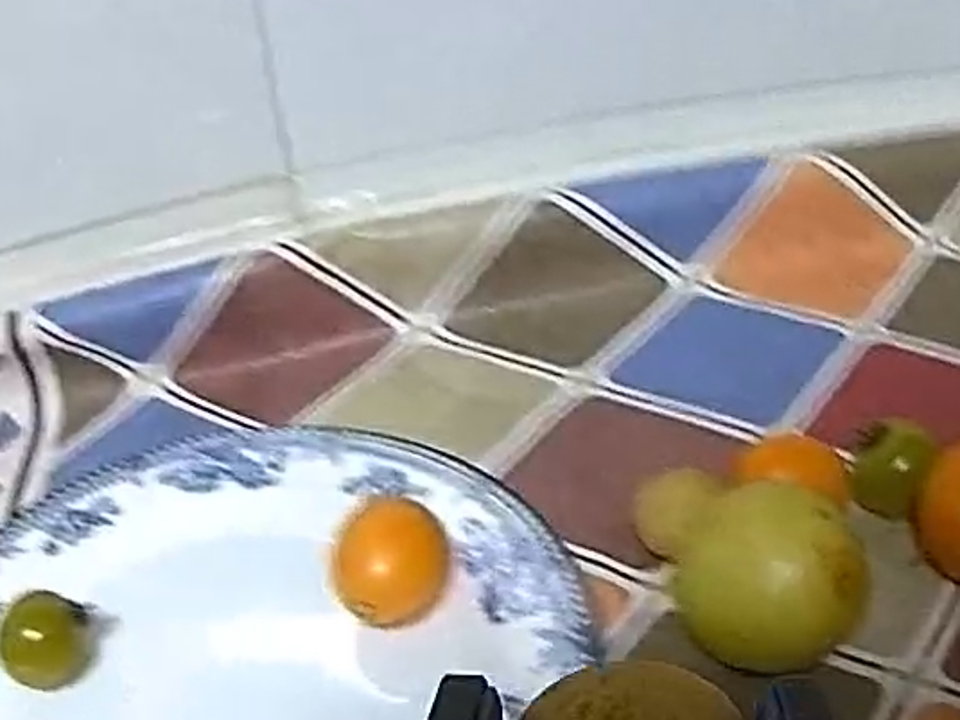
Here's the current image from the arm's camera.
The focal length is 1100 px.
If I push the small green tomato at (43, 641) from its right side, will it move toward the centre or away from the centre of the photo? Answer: away from the centre
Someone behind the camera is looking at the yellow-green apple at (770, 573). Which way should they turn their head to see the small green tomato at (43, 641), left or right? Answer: left
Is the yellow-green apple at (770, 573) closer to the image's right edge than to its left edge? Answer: yes
